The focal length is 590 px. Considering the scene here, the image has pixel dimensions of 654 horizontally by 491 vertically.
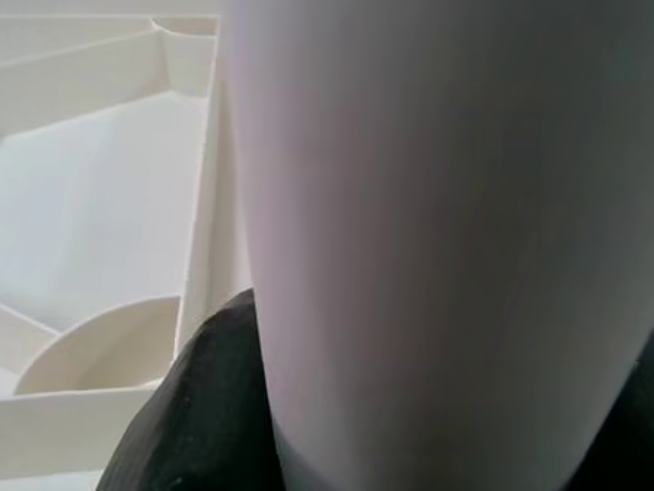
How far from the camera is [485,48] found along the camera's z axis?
0.044m

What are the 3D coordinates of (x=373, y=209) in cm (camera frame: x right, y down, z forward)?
(0.4, -0.3, 5.3)

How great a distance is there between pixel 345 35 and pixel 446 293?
0.025m

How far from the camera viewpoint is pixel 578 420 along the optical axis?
0.056 meters

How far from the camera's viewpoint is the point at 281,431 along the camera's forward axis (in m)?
0.062

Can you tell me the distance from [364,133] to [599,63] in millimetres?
19

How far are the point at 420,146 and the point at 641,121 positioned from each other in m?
0.018

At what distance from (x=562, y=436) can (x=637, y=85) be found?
0.033m

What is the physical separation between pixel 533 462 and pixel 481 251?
0.069 ft

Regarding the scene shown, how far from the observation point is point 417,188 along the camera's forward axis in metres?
0.050

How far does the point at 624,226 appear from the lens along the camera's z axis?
52 mm

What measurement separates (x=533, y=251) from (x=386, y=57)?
0.072 ft

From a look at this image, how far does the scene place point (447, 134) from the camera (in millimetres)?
48

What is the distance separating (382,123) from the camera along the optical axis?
0.048 m

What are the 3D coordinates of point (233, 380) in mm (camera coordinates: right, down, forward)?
(-10, 14, 62)

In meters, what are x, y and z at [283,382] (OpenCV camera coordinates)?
(-0.004, 0.013, 0.058)

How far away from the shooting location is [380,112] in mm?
48

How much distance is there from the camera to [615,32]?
1.67 inches
